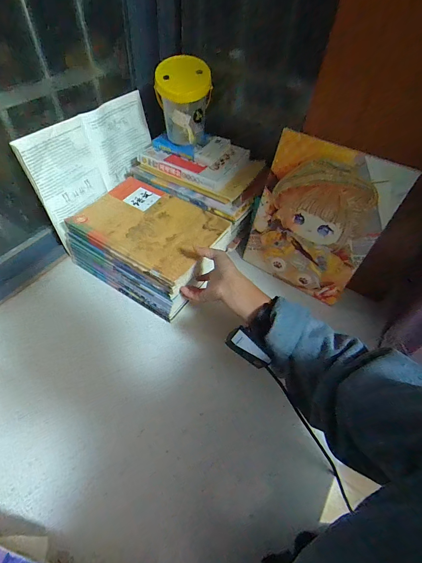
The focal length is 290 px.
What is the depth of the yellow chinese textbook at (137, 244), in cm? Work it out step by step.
Edge pixels: (64, 220), (178, 292)
True size: about 29.5 cm
Size in the image = sqrt((178 - 64)^2 + (292 - 220)^2) = 135 px
Distance from the camera = focal length * true size / size in the image = 290 * 29.5 / 135 = 63.4 cm
